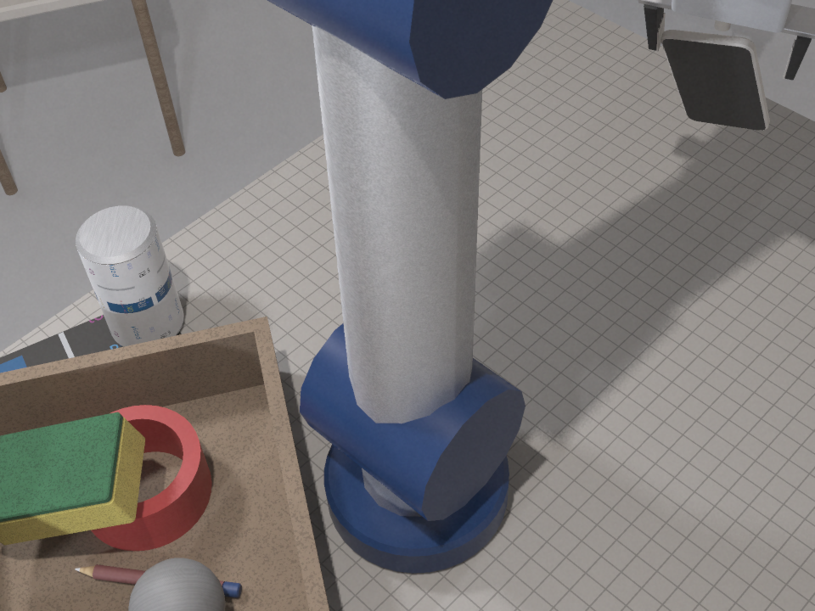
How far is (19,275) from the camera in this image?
7.386 ft

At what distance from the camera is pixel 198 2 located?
9.365ft

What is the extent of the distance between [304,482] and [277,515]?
0.037m

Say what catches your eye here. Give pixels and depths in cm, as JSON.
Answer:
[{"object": "phone", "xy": [717, 78], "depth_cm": 89.3}]

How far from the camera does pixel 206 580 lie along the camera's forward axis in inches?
29.51

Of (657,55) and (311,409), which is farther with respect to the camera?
(657,55)

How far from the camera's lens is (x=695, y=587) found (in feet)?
2.604

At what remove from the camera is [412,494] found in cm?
71.4

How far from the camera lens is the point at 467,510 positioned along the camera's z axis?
803 mm

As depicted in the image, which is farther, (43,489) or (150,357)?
(150,357)

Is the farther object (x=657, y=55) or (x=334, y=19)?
(x=657, y=55)

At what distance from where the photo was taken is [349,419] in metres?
0.731

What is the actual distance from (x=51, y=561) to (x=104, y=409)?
13.2 centimetres

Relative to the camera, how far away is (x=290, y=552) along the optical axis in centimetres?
82.2

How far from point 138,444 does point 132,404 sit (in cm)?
10.7

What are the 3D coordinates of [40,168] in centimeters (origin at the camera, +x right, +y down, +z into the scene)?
(-83.6, -31.2, 246.2)

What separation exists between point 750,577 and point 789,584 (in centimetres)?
2.8

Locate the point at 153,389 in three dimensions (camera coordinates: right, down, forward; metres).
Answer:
(-0.210, 0.069, 0.893)
